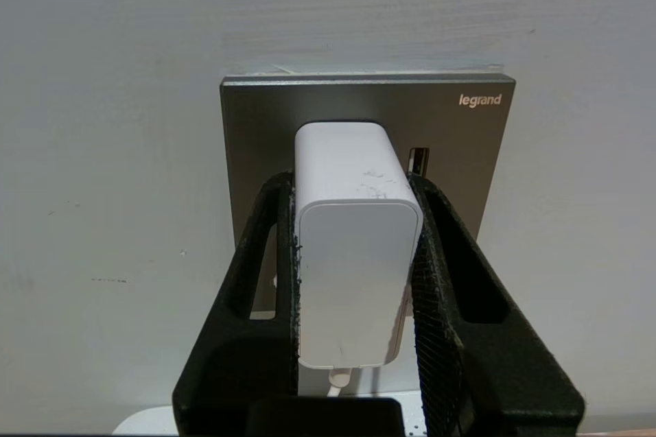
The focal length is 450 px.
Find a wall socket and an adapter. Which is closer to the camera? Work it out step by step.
Wall socket: pixel (469, 132), depth ≈ 14.2 cm
Adapter: pixel (352, 227), depth ≈ 10.5 cm
Depths: 10.5 < 14.2
Answer: adapter
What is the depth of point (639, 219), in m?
0.174
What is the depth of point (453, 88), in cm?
13.4
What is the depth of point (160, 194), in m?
0.156
